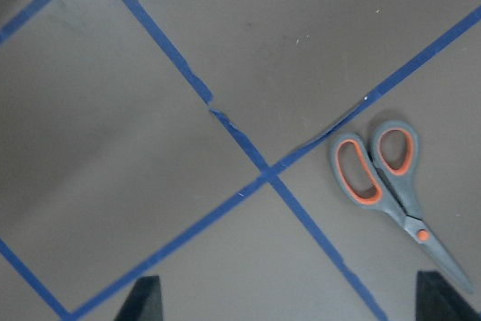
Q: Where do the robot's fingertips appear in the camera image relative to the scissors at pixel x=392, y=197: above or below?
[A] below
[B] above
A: [A] below
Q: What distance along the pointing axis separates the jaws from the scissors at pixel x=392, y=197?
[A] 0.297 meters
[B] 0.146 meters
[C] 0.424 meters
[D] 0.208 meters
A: [D] 0.208 meters
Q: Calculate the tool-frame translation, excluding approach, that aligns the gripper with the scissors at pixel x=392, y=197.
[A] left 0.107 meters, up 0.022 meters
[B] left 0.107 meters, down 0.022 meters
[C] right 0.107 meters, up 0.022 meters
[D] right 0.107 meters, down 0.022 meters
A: [D] right 0.107 meters, down 0.022 meters
